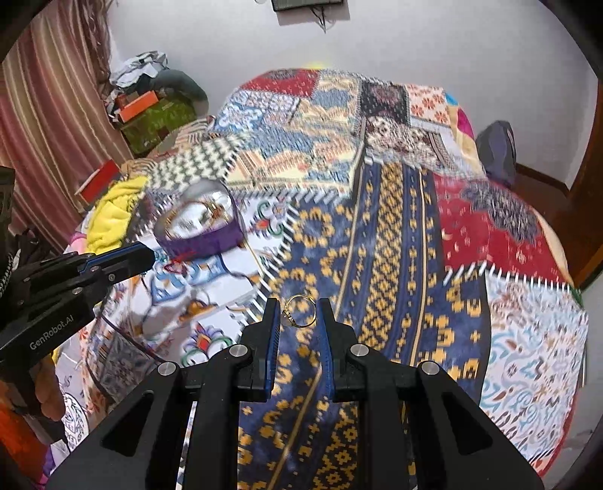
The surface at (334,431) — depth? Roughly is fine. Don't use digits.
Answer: Eleven centimetres.
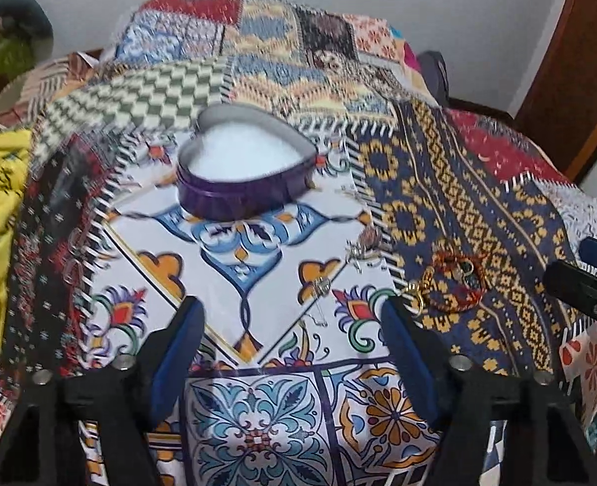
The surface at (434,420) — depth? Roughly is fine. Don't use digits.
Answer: Six centimetres.
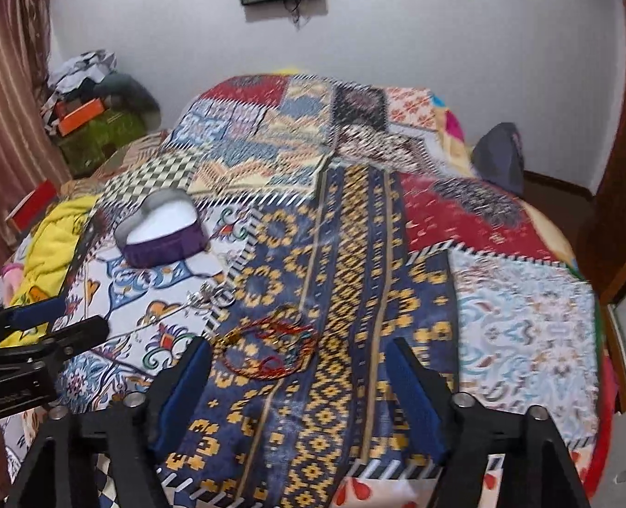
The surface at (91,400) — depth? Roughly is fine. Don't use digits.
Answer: Fourteen centimetres.
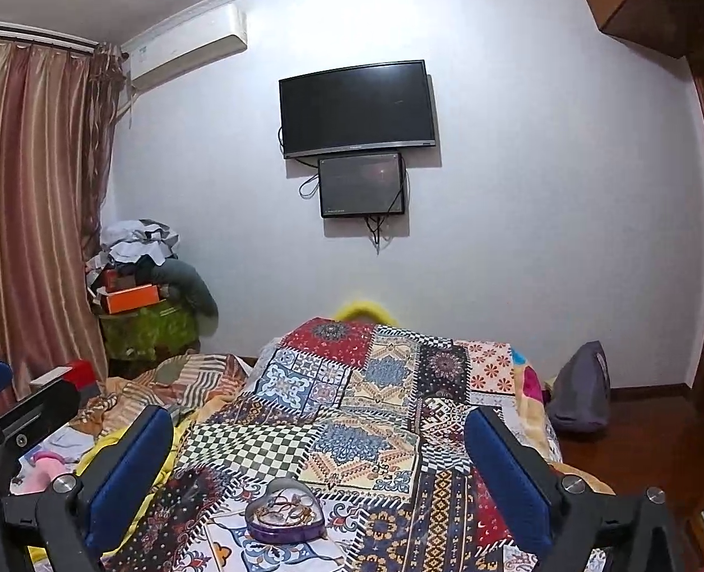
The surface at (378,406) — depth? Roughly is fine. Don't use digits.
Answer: Seventy-eight centimetres.
